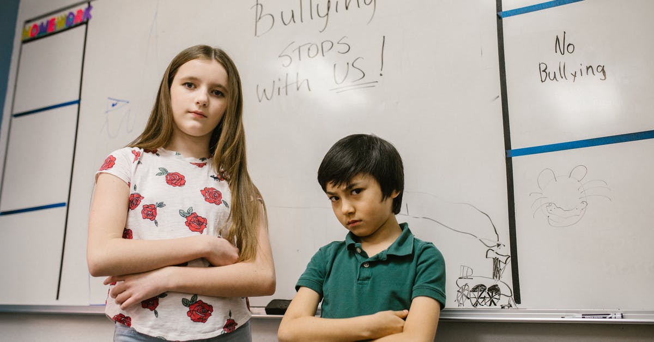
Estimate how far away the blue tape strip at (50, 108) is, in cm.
204.7
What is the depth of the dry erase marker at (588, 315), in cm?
105.0
